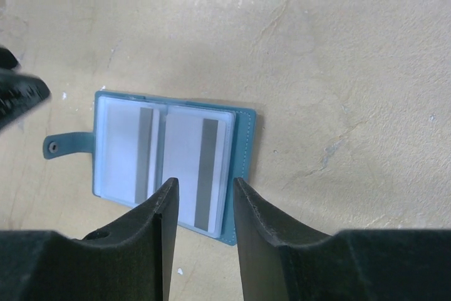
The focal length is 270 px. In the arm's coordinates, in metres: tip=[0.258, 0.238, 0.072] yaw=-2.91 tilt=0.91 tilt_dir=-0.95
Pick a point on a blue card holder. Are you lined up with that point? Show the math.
Blue card holder: at (61, 144)
Where the gripper would land if lowered straight down: (238, 170)
Gap right in the picture ≈ -0.153 m
Gap up in the picture ≈ 0.017 m
Picture right, in the arm's axes = (cos(yaw), sin(yaw)) = (cos(-2.91), sin(-2.91)) = (-0.973, -0.230)
Picture up, in the arm's axes = (-sin(yaw), cos(yaw)) = (0.230, -0.973)
Move = gap right × picture right + gap up × picture up = -0.153 × (-0.973, -0.230) + 0.017 × (0.230, -0.973) = (0.153, 0.019) m
Target = tip + move = (0.258, 0.238) + (0.153, 0.019) = (0.411, 0.257) m
Distance to move = √(0.153² + 0.019²) = 0.154 m
Lined up (within 0.02 m)? 0.154 ≥ 0.02, so no
